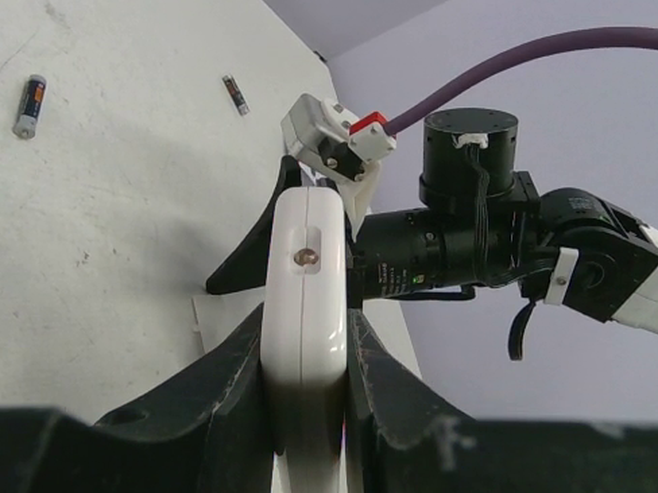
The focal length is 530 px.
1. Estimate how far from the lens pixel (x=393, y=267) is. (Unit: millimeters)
about 336 millimeters
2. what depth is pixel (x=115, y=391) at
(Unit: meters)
about 0.291 meters
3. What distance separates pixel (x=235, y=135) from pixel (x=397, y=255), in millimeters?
about 272 millimeters
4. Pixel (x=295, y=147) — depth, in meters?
about 0.284 meters
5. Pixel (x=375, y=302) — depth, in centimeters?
about 76.1 centimeters
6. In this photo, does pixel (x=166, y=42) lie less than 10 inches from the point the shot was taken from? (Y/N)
N
